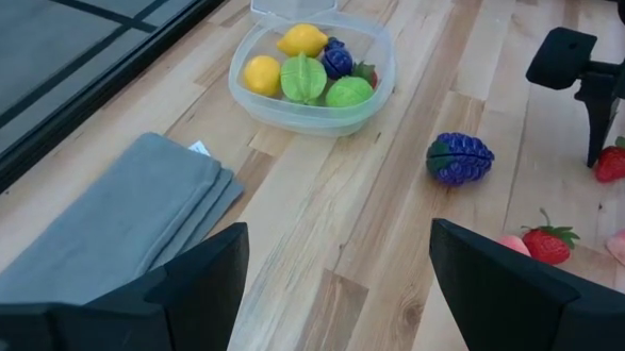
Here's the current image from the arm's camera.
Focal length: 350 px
Which is more close to camera, the tub at pixel (280,116) or the spot at pixel (346,346)?
=> Closer: the spot at pixel (346,346)
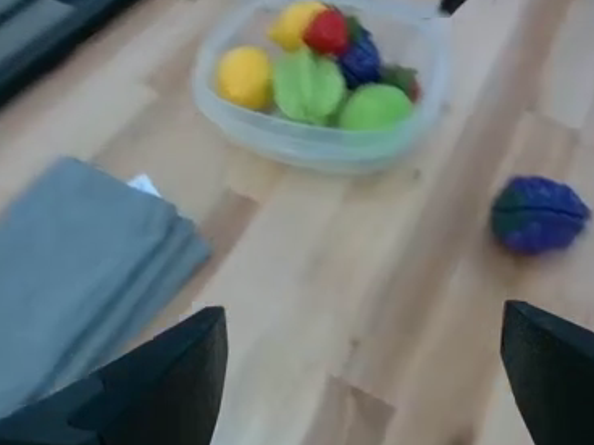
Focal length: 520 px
Which is more close to camera, the tupperware at pixel (312,142) or the spot at pixel (589,21)?
=> Closer: the tupperware at pixel (312,142)
